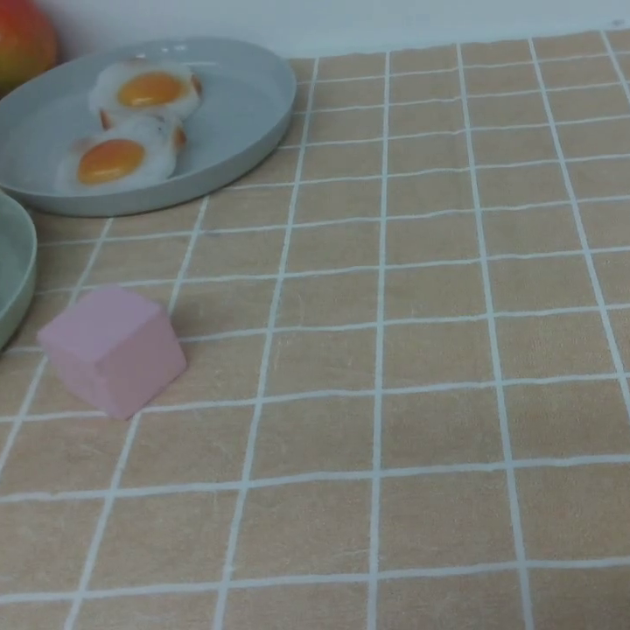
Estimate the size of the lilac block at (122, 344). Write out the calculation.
Real span ≈ 5.1 cm
Endpoints: (67, 386), (165, 312)
Apparent span = √((165 - 67)² + (386 - 312)²) = 123 px
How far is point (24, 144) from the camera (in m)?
0.471
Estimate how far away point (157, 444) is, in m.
0.305
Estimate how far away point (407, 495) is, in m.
0.277
